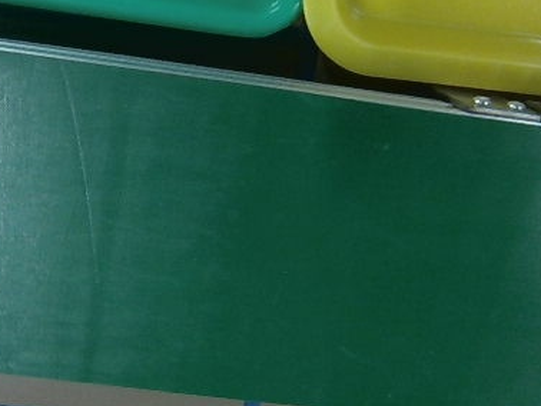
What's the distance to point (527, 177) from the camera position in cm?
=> The z-distance from the camera to point (527, 177) is 28.8cm.
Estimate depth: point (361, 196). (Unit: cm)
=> Along the camera's viewing axis, point (361, 196) is 28.5cm out.
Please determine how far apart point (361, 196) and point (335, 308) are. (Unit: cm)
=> distance from point (361, 196) to point (335, 308) is roughly 5.4cm
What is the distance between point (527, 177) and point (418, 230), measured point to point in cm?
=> The Euclidean distance from point (527, 177) to point (418, 230) measures 4.9cm.
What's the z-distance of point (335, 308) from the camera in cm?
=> Relative to the camera, point (335, 308) sits at a depth of 30.3cm.
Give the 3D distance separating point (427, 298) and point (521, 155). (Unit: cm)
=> From point (427, 298) to point (521, 155) it is 7.4cm.
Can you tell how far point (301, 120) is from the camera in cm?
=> The depth of point (301, 120) is 27.0cm.
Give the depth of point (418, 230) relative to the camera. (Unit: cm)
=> Along the camera's viewing axis, point (418, 230) is 29.3cm out.
